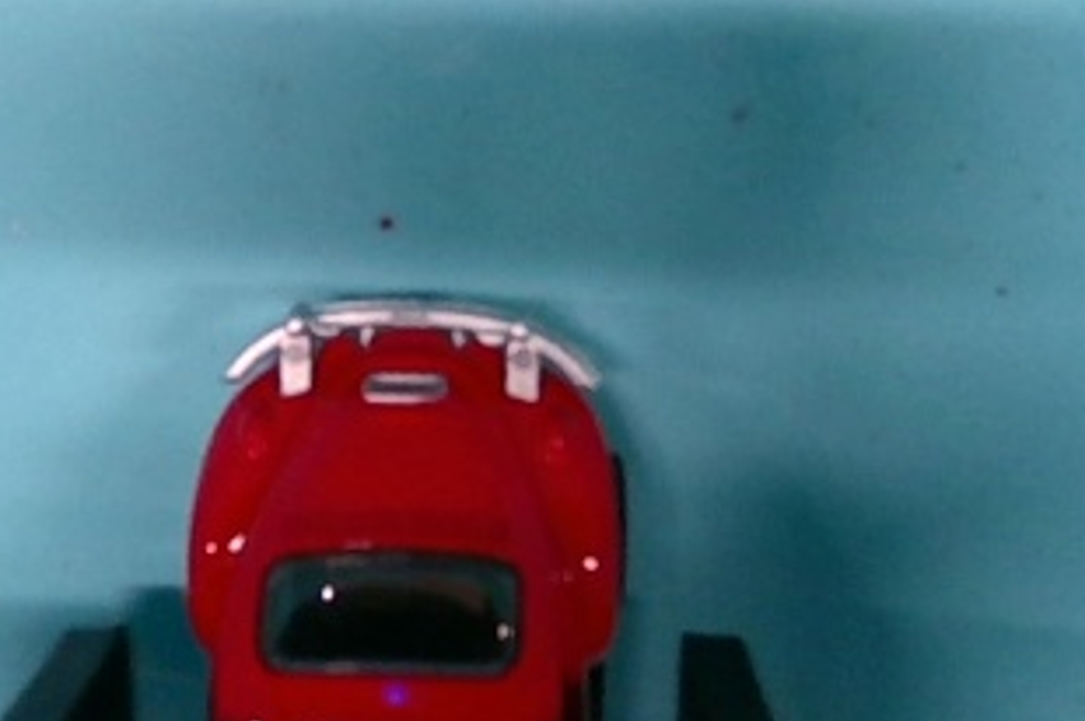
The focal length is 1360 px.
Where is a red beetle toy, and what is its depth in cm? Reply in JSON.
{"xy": [404, 712], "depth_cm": 12.4}
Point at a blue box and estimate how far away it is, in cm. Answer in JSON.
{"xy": [950, 61], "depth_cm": 14.9}
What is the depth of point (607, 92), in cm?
15.1
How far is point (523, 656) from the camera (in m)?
0.126
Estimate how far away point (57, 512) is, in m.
0.160
